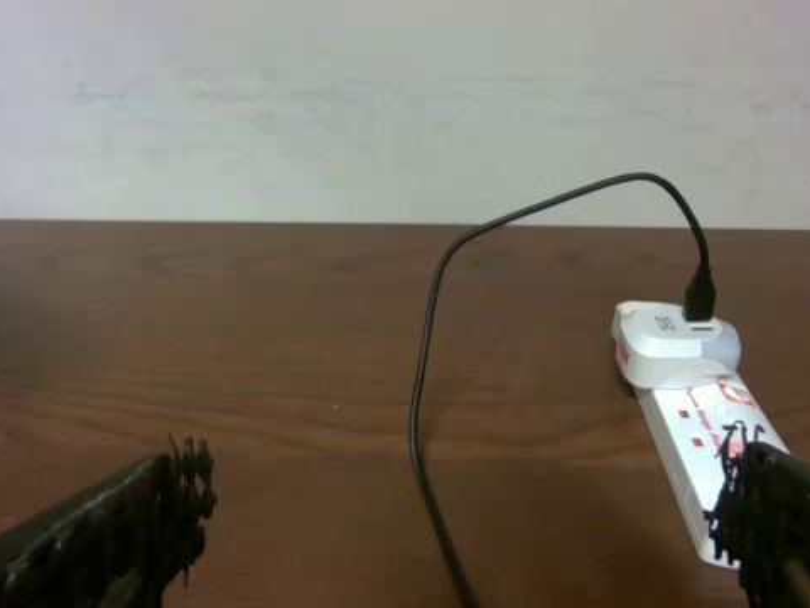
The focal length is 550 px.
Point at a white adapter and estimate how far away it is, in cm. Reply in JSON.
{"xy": [679, 355], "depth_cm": 32.5}
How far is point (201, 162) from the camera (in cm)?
60.3
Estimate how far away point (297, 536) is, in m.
0.277
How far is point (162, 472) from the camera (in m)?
0.090
